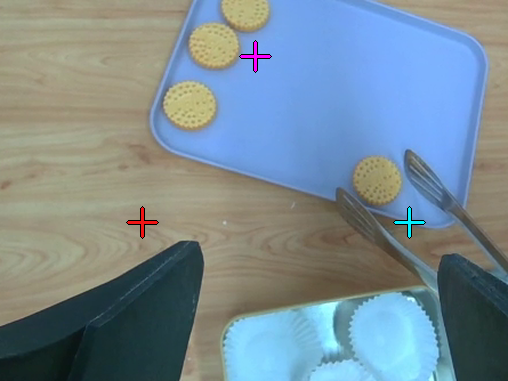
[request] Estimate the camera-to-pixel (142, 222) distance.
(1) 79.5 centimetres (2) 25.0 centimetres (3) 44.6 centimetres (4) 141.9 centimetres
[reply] (3) 44.6 centimetres
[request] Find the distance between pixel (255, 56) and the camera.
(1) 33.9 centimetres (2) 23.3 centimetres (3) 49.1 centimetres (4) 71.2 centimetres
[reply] (3) 49.1 centimetres
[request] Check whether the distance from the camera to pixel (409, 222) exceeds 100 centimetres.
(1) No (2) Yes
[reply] (1) No
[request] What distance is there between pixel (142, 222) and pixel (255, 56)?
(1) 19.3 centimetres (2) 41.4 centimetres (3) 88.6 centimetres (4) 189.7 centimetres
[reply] (1) 19.3 centimetres
